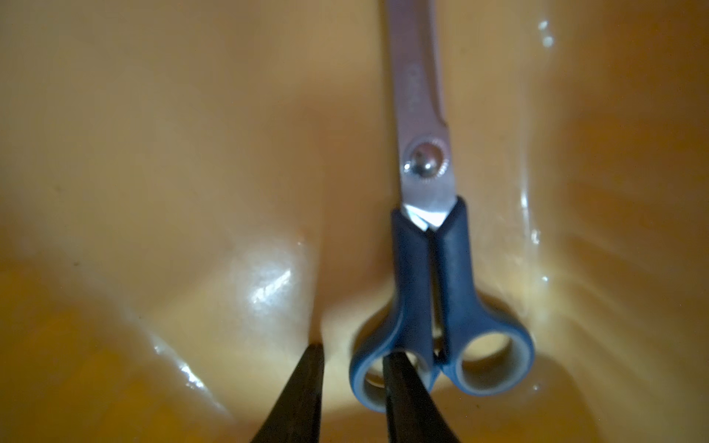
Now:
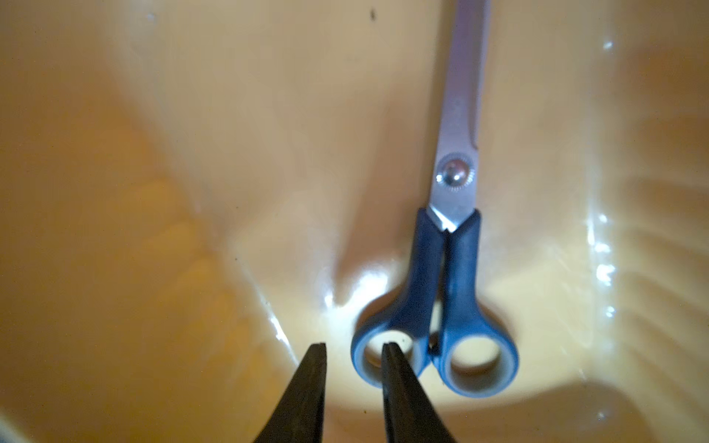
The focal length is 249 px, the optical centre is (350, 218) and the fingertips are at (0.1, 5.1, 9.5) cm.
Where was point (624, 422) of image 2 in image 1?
[557, 388]
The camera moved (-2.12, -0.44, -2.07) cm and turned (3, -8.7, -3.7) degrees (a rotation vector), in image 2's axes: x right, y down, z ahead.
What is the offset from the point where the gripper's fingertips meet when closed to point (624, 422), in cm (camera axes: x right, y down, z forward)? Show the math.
In image 1: (557, 388)
Lens distortion: small, but non-square pixels can throw off triangulation
Depth by eye ≈ 10.3 cm
Right of the camera ≈ 11.4 cm
Down from the camera ≈ 7.9 cm
Offset = (right, down, depth) - fingertips = (11.4, 7.9, 10.3) - (0.1, 5.1, 9.5) = (11.3, 2.8, 0.8) cm
Between the fingers? no
